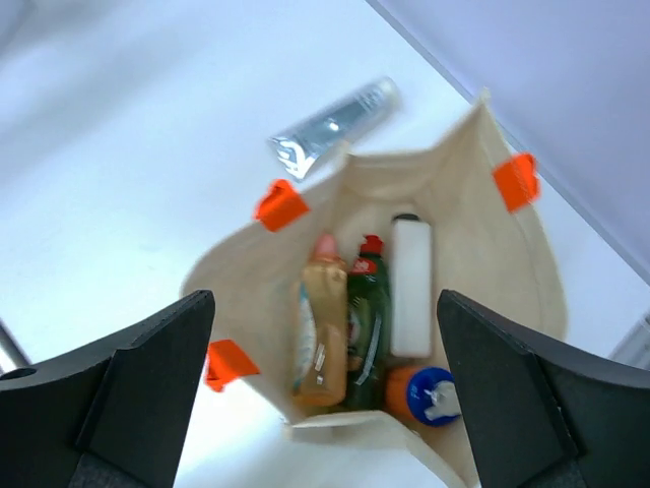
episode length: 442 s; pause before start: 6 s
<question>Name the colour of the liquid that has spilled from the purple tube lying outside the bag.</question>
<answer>The tube is silver, and no spill is visible.</answer>
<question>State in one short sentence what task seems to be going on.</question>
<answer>A gripper seems to be packing items into a bag or taking them out.</answer>
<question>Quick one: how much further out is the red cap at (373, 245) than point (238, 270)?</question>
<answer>117mm</answer>
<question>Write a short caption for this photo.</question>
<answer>Gripper above an open bag of bottles</answer>
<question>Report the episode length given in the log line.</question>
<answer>442 s</answer>
